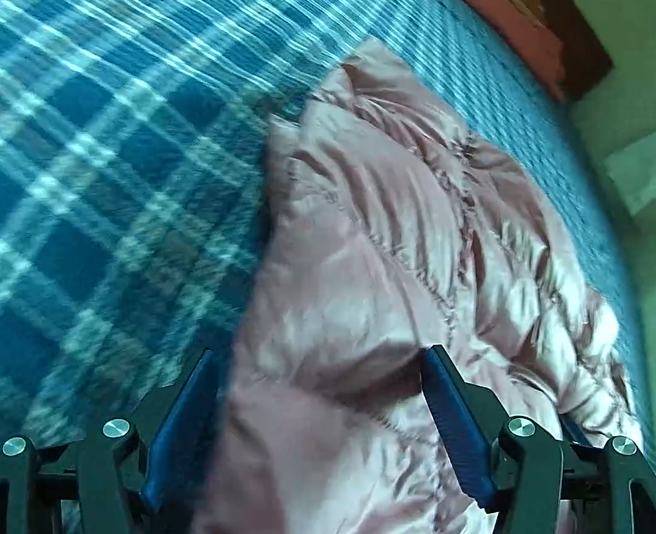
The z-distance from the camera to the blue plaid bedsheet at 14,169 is 96 mm.
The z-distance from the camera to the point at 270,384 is 109 mm.
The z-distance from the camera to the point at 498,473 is 66 mm.
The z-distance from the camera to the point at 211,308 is 130 mm.
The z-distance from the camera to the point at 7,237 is 89 mm.
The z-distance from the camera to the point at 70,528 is 73 mm.
